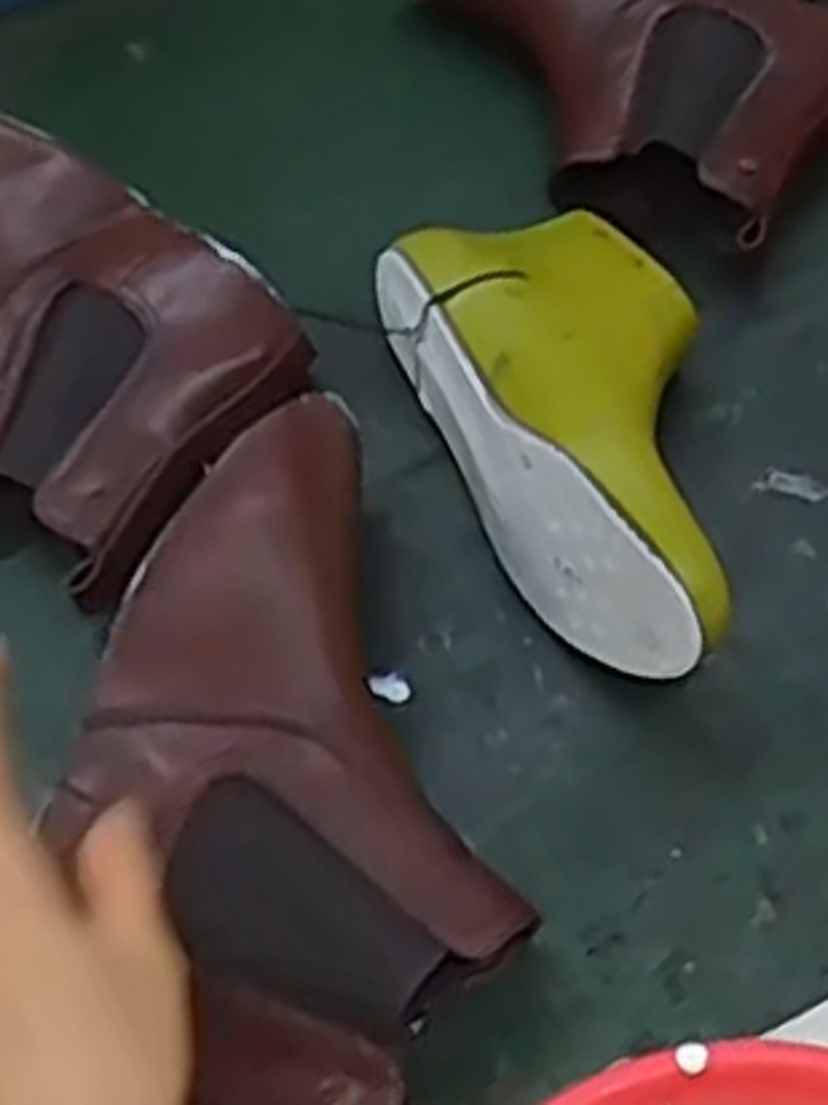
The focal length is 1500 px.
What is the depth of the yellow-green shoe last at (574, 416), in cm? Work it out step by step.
Opposite edges: (441, 226), (669, 679)
Actual size ≈ 20.5 cm
Size in pixels = √((669 − 441)² + (679 − 226)²) = 507 px
Depth = focal length × actual size / size in pixels = 1500 × 20.5 / 507 = 60.7 cm
